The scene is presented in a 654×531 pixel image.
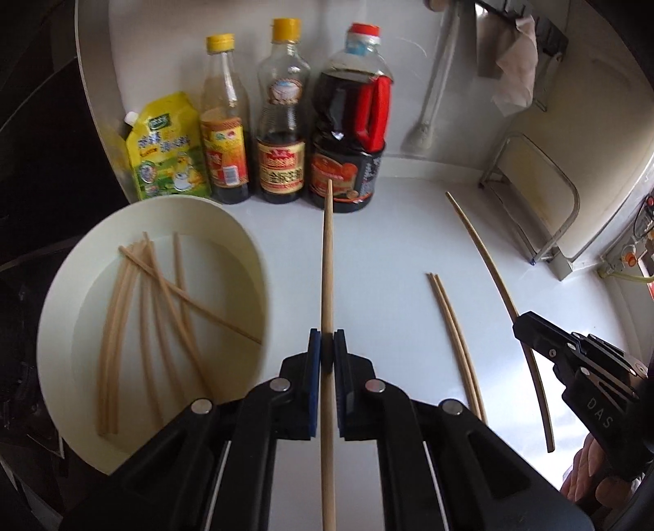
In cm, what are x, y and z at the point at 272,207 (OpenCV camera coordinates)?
(-7.8, -9.7, 35.3)

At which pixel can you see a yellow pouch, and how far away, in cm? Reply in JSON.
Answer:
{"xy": [164, 155], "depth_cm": 28.9}

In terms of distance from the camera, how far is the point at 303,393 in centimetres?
7.7

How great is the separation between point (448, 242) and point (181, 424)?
38.4 cm

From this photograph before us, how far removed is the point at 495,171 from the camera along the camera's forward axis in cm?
42.7

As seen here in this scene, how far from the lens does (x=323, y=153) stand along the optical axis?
28.5cm

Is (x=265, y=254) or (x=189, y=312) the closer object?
(x=189, y=312)

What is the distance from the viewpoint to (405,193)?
401 mm

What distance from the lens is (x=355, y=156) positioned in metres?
0.277

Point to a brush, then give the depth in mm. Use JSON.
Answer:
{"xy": [424, 122], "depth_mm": 340}

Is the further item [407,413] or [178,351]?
[178,351]

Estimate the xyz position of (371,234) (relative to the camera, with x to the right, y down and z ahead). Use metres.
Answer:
(0.063, -0.054, 0.339)

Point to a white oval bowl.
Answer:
[57, 310]

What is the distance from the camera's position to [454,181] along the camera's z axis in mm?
448

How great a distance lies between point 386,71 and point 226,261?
0.284 m

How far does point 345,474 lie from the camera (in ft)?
0.580

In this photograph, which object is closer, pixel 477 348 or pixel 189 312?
pixel 189 312

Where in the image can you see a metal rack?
(544, 212)

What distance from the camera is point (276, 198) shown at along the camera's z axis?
1.135 feet

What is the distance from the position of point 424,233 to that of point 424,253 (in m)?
0.038

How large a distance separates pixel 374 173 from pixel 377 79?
0.440ft
